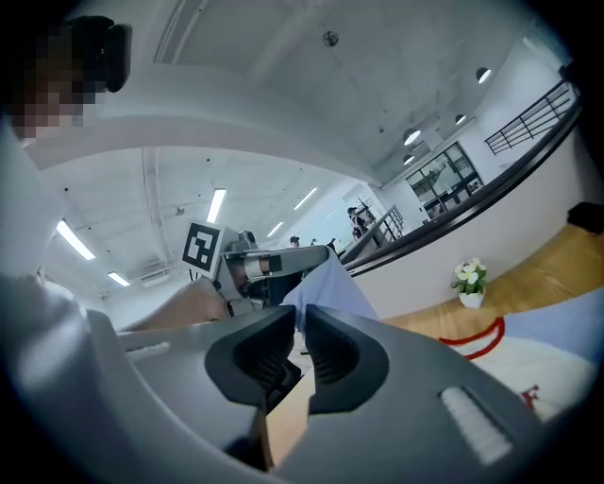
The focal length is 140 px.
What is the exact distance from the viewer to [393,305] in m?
0.482

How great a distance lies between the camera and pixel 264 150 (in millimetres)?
1178

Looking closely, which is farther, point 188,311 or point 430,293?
point 430,293

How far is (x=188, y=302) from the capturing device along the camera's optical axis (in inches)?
6.51

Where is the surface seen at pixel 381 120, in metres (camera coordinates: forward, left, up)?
(3.198, -2.311, 3.411)

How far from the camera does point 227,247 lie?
170 mm

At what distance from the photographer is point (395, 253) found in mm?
453

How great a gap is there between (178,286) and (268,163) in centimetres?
488.1

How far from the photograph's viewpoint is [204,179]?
2588mm

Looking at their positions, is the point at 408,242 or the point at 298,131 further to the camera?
the point at 298,131

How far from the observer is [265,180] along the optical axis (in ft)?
12.560

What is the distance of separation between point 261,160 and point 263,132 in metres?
2.427

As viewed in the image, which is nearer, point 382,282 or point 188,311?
point 188,311

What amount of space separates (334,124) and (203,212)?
405.0 cm

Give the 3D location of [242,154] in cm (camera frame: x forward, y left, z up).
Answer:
(265.2, 129.1, 173.6)

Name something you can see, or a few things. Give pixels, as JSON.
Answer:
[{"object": "sleeve", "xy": [326, 285]}]

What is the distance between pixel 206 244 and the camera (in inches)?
6.12

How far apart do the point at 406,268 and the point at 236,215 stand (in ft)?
15.955
